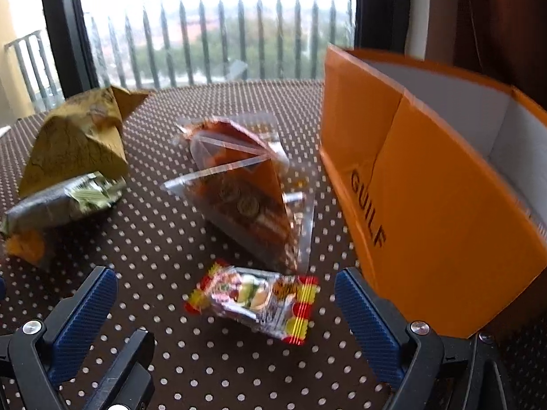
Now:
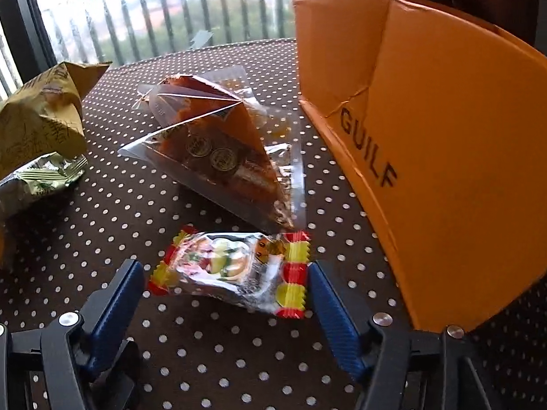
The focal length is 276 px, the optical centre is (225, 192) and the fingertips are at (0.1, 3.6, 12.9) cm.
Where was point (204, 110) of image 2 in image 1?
[236, 158]
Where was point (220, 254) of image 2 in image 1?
[246, 287]
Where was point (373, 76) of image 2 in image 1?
[379, 152]
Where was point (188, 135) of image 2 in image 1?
[221, 182]
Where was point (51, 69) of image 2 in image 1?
[99, 91]
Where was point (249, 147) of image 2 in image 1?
[270, 197]
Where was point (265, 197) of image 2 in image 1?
[279, 242]
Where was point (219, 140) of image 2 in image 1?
[246, 189]
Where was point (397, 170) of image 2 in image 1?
[386, 234]
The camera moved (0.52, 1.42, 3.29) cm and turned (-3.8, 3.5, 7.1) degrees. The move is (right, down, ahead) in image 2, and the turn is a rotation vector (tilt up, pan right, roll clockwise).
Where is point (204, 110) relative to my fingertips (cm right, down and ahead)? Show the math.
Same point in image 1: (236, 158)
Lens distortion: too large to triangulate
Depth ≈ 17.0 cm
Right of the camera = (x - centre x) * depth / focal length = (204 - 225) * 17.0 / 276 = -1.3 cm
Down from the camera = (y - centre y) * depth / focal length = (110 - 192) * 17.0 / 276 = -5.1 cm
Offset = (right, down, depth) - fingertips = (-1.3, -5.1, 17.0) - (0.1, 3.6, 12.9) = (-1.4, -8.7, 4.1) cm
Is that point where the fingertips would close? no
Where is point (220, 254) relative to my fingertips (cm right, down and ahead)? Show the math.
Same point in image 1: (246, 287)
Lens distortion: too large to triangulate
Depth ≈ 11.4 cm
Right of the camera = (x - centre x) * depth / focal length = (220 - 225) * 11.4 / 276 = -0.2 cm
Down from the camera = (y - centre y) * depth / focal length = (254 - 192) * 11.4 / 276 = 2.6 cm
Offset = (right, down, depth) - fingertips = (-0.2, 2.6, 11.4) - (0.1, 3.6, 12.9) = (-0.3, -1.0, -1.5) cm
Is that point where the fingertips would close? maybe
